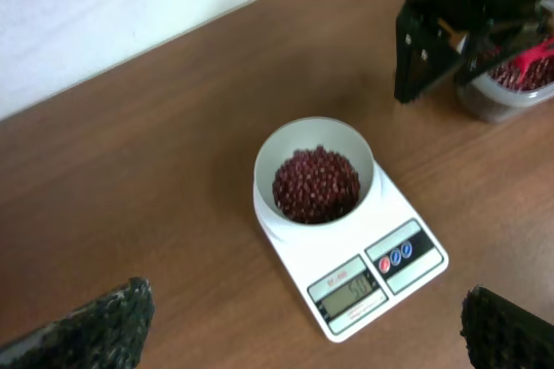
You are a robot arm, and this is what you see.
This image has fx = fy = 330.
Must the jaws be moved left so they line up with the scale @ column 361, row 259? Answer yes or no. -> no
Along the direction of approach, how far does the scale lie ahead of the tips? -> ~21.3 centimetres
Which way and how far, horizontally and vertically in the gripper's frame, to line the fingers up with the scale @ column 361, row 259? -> 5.1 centimetres right, 15.5 centimetres down
